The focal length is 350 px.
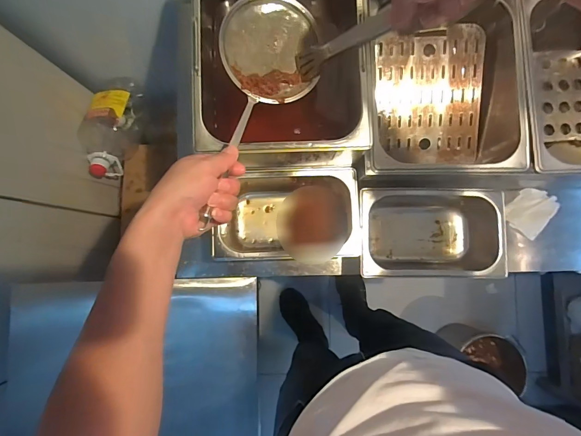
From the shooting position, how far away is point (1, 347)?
28.14 inches

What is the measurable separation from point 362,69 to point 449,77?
247mm

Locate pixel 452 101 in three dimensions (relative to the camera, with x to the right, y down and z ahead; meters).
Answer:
(0.317, -0.227, 0.675)

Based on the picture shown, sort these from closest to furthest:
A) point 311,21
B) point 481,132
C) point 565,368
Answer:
point 311,21 < point 481,132 < point 565,368

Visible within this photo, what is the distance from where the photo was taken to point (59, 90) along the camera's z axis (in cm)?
101.2

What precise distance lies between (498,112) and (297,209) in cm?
43.3

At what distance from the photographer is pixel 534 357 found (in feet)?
4.82

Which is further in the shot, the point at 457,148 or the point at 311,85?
the point at 457,148

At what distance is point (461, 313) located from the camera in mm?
1533

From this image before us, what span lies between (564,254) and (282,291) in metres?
1.08

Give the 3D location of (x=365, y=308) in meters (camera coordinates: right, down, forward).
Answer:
(0.303, 0.369, 1.406)

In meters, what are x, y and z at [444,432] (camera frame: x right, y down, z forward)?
(0.127, 0.177, 0.284)

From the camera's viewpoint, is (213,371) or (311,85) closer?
(311,85)

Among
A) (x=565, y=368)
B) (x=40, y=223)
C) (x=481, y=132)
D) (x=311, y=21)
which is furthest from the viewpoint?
(x=565, y=368)

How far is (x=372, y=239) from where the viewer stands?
0.72 metres

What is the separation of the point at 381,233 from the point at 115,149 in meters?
0.93

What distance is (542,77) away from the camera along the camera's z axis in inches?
29.04

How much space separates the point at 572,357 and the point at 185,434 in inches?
54.09

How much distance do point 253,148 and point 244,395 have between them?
1.637 ft

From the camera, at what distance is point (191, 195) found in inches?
14.43

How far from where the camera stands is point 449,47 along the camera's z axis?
0.66 metres

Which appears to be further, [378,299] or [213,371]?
[378,299]

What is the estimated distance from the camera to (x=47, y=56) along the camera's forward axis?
97.0cm
